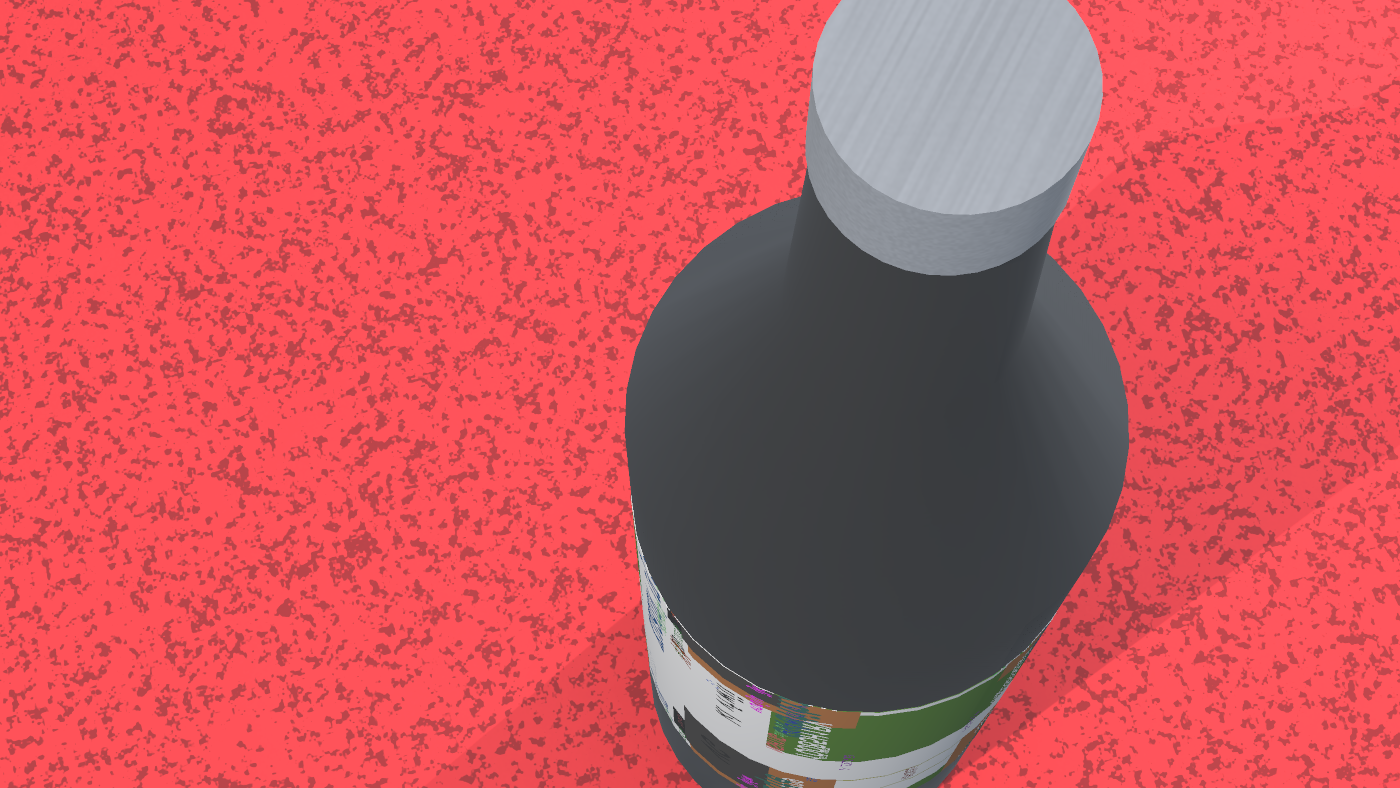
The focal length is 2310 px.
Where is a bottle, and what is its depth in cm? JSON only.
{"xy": [879, 412], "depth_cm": 29.4}
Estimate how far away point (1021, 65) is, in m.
0.24
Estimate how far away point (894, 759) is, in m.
0.42
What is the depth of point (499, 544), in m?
0.53
